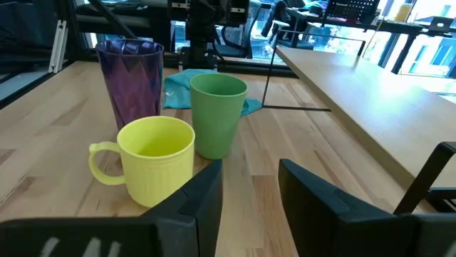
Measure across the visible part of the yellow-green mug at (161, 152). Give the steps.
True size ~ 12.5 cm
Endpoints: (106, 184), (195, 134)
Apparent size = sqrt((195 - 106)**2 + (184 - 134)**2) = 102 px
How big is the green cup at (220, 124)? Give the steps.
True size ~ 13.5 cm
Endpoints: (217, 74), (223, 156)
Apparent size = sqrt((223 - 217)**2 + (156 - 74)**2) = 82 px
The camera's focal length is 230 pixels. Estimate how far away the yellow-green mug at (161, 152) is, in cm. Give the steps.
Distance = focal length * true size / apparent size = 230 * 12.5 / 102 = 28.2 cm
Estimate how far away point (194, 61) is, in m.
0.722
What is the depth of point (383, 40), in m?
3.397
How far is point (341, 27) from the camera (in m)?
2.491
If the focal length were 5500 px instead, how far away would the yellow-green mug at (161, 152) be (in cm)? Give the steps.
Distance = focal length * true size / apparent size = 5500 * 12.5 / 102 = 674.0 cm
